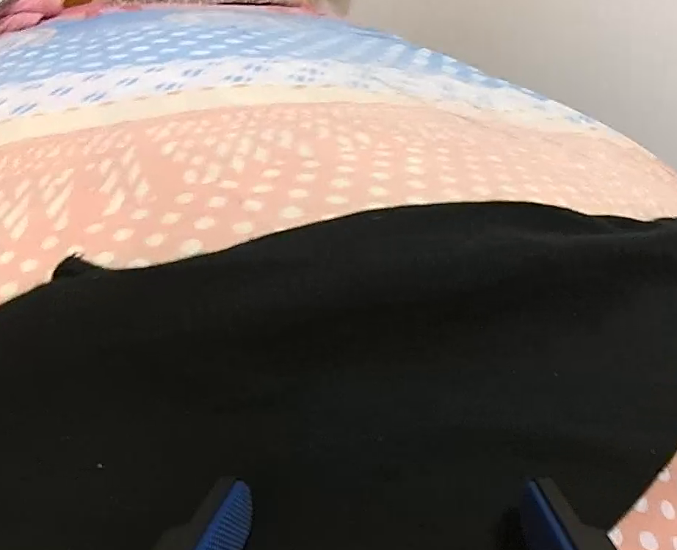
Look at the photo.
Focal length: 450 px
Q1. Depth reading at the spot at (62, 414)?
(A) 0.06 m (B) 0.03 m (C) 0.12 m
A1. C

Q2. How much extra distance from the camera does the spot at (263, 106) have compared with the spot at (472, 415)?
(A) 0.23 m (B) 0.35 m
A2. A

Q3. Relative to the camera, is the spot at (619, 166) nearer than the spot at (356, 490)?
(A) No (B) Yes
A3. A

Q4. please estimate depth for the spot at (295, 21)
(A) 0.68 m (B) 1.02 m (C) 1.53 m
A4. B

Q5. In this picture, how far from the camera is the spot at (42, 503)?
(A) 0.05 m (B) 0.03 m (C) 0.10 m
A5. C

